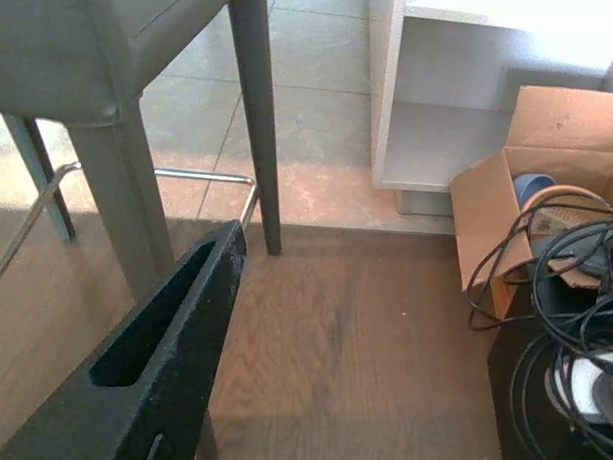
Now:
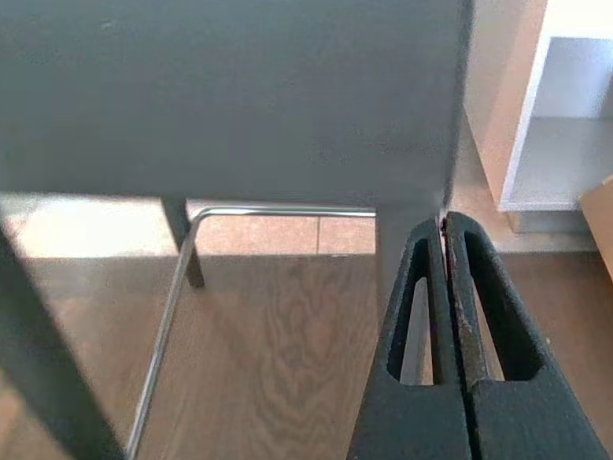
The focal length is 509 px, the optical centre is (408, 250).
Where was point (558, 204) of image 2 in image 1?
[433, 185]
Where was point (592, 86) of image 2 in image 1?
[488, 79]
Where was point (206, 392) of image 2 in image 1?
[49, 338]
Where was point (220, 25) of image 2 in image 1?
out of view
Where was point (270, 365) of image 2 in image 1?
[120, 317]
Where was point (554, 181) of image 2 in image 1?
[438, 165]
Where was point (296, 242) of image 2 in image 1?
[179, 206]
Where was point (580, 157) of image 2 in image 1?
[466, 144]
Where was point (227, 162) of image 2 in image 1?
out of view
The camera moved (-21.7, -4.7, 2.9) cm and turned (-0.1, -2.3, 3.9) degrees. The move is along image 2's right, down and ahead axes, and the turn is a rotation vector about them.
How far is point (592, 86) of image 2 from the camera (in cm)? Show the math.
Match in image 1: (488, 79)
Lens distortion: small
With the camera's turn undone = (488, 79) rotated by (0.1, 2.3, -3.9) degrees = (497, 71)
Disparity in x = 497 - 592 = -95 px
Pixels from centre = 497 - 408 = 89 px
Depth = (focal length * move right - pixels from centre * move ahead) / disparity = (509 * (-21.7) - 89 * 2.9) / (-95) = (-11045.3 - 258.1) / (-95) = -11303.4 / (-95) = 119.0 cm
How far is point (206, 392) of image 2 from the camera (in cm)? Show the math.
Match in image 1: (49, 338)
Lens distortion: too large to triangulate
Depth ~ 80.9 cm
